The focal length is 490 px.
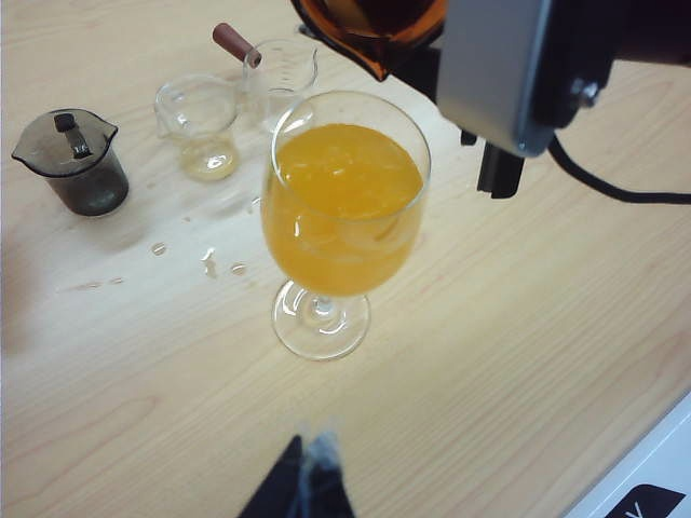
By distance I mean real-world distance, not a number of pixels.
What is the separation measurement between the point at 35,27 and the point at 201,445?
1.365 feet

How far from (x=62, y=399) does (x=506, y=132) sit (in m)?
0.338

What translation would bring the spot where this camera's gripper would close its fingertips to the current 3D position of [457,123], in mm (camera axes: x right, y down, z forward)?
(34, -70, 21)

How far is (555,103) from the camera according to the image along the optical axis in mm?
100

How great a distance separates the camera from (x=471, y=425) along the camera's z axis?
0.351 m

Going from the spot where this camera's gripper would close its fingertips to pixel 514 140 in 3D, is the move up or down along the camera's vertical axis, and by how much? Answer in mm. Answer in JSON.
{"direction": "up", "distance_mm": 64}

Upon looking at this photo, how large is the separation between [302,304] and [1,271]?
8.63 inches

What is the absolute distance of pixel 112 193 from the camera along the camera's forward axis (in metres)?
0.376

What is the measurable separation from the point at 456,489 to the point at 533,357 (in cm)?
11.5

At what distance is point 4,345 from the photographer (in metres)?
0.336

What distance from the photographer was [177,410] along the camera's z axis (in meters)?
0.332

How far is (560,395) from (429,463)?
11.5cm

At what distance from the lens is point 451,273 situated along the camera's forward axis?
401 millimetres

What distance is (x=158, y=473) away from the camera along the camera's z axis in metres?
0.314

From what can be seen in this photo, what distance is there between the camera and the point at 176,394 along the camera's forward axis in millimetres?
336

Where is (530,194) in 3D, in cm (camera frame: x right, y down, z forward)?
(16.0, -6.0, 44.6)

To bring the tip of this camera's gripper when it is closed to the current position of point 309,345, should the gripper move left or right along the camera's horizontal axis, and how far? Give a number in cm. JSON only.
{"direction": "left", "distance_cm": 2.4}

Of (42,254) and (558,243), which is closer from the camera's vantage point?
(42,254)

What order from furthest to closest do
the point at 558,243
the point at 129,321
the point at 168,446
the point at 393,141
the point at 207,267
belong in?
the point at 558,243 → the point at 207,267 → the point at 129,321 → the point at 168,446 → the point at 393,141

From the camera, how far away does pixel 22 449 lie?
31.1 cm

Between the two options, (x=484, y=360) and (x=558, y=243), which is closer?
(x=484, y=360)

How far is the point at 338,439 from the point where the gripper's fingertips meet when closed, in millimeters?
255

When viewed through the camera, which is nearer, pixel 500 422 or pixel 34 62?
pixel 500 422

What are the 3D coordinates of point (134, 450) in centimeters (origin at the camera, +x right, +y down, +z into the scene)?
(-14.2, 12.3, 31.8)

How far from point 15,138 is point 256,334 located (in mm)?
263

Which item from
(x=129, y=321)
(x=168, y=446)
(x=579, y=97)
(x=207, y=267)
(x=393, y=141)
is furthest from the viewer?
(x=207, y=267)

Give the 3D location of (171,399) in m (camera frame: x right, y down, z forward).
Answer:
(-0.125, 0.095, 0.334)
